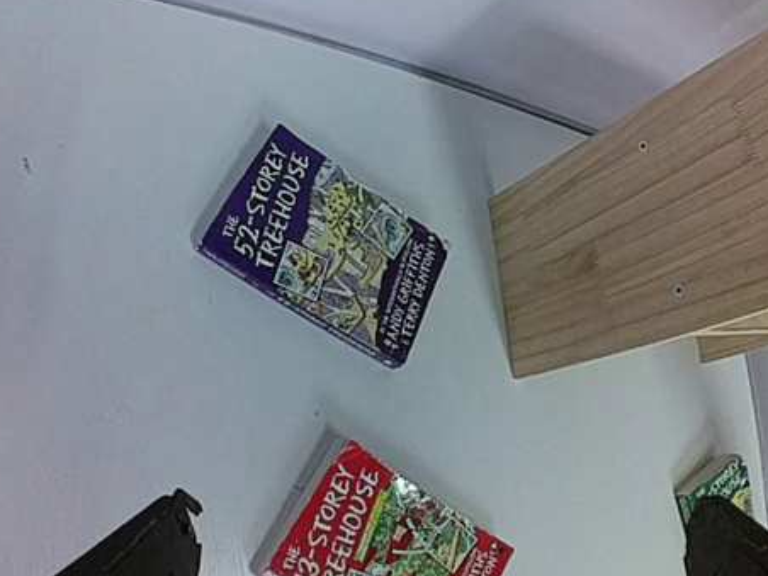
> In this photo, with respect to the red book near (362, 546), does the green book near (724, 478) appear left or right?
Right
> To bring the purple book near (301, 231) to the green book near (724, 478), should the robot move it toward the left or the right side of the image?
Right
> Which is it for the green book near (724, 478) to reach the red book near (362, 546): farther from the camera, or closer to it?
Closer
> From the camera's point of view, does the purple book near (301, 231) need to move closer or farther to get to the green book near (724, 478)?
Farther
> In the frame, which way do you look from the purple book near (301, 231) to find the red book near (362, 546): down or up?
Down
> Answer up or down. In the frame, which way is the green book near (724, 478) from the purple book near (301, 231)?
Down
